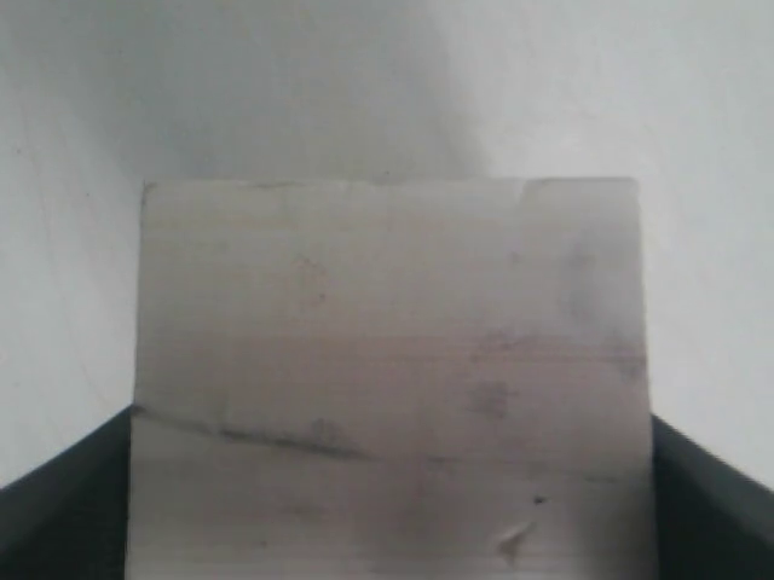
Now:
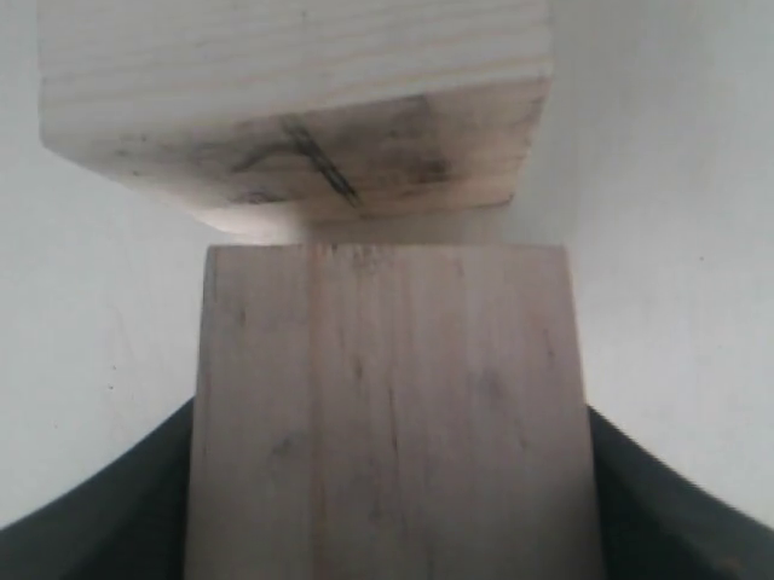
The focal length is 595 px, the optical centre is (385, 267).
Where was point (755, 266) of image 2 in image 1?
out of view
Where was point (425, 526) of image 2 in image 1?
on the gripper
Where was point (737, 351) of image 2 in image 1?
out of view
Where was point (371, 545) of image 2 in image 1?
on the gripper
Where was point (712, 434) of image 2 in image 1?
out of view
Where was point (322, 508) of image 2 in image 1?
on the gripper
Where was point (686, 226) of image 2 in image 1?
out of view
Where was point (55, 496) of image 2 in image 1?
out of view
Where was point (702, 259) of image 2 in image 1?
out of view
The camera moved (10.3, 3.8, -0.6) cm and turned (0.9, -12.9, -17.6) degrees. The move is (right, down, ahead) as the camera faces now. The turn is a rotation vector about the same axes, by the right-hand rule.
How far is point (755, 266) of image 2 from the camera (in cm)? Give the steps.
In image 1: out of view, so can't triangulate
Estimated depth ≈ 15.0 cm
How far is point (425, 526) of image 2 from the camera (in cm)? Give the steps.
In image 1: it moves with the camera, so can't triangulate
Estimated depth ≈ 7.2 cm
